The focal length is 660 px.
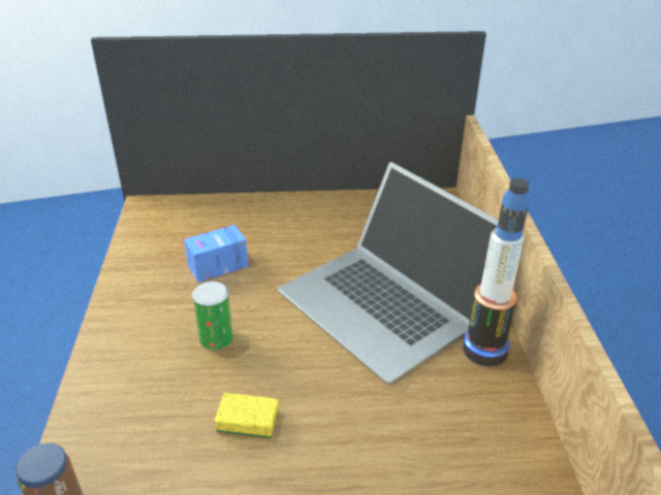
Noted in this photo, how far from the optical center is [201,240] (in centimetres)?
142.5

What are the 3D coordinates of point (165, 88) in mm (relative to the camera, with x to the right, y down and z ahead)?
(-387, -375, 1547)

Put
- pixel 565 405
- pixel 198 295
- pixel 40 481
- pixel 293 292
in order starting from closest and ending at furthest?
pixel 40 481
pixel 565 405
pixel 198 295
pixel 293 292

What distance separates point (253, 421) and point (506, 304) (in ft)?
1.571

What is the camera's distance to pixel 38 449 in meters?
0.947

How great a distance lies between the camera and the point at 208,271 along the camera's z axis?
142.6 cm

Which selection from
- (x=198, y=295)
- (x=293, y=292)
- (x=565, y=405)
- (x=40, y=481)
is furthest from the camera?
(x=293, y=292)

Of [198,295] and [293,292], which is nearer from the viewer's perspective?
[198,295]

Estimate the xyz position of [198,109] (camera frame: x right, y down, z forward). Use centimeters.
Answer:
(-31.6, -33.1, 158.4)

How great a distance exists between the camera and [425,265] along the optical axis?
138.4 cm

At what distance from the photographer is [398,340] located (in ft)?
4.177

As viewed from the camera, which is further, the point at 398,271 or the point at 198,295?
the point at 398,271

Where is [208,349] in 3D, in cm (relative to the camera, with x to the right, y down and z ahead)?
(-23.4, 19.5, 126.1)

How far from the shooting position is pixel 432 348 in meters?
1.258

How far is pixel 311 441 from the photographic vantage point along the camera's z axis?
3.596ft

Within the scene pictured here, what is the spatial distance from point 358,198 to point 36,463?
1019 millimetres

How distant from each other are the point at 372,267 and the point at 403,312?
158mm

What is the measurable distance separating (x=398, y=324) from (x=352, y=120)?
56.9cm

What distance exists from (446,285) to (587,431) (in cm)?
42.6

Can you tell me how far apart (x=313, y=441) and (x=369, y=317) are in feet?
1.027

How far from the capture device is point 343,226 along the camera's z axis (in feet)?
5.274

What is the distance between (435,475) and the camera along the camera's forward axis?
104.6 cm

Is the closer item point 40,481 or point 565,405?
point 40,481
